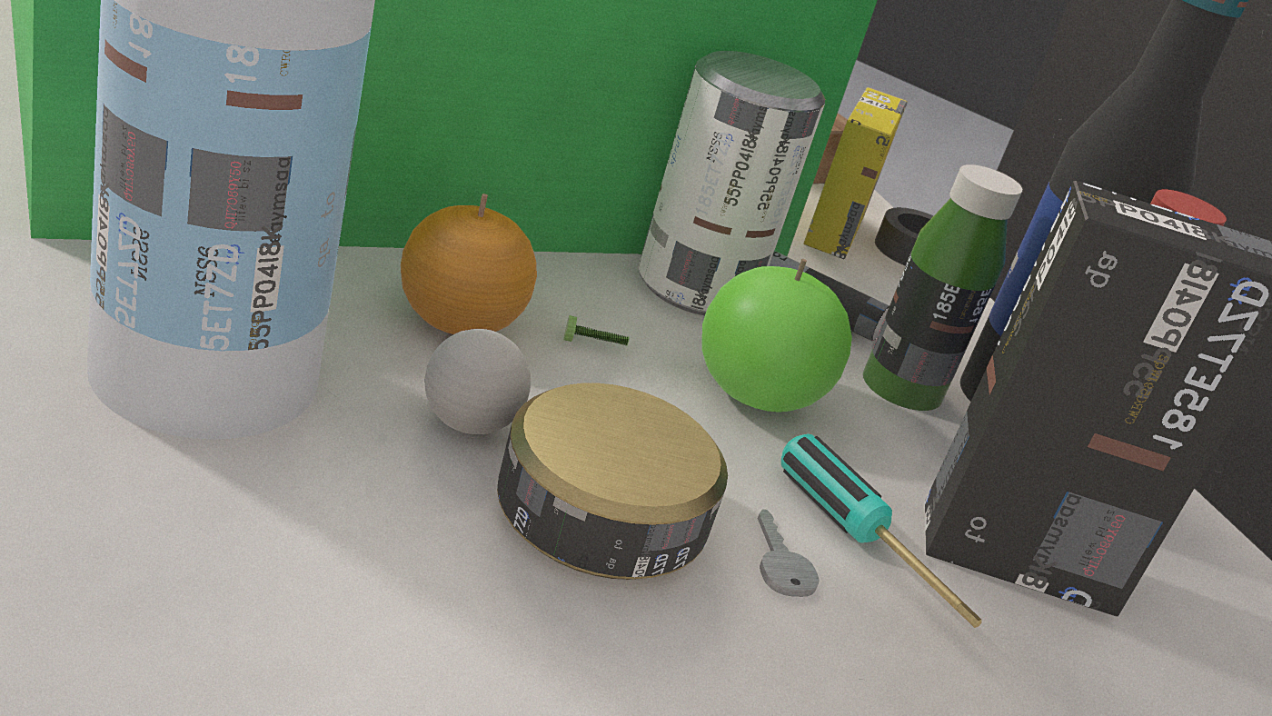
Q: Which is nearer in depth, the bolt located at (591, 333) or the screwdriver located at (854, 505)?
A: the screwdriver
Q: Which is the closer of the two, the surface at (108, 598) or the bottle located at (943, 292)?
A: the surface at (108, 598)
Q: Please report the distance between the lens and the can located at (729, 175).
A: 24.5 inches
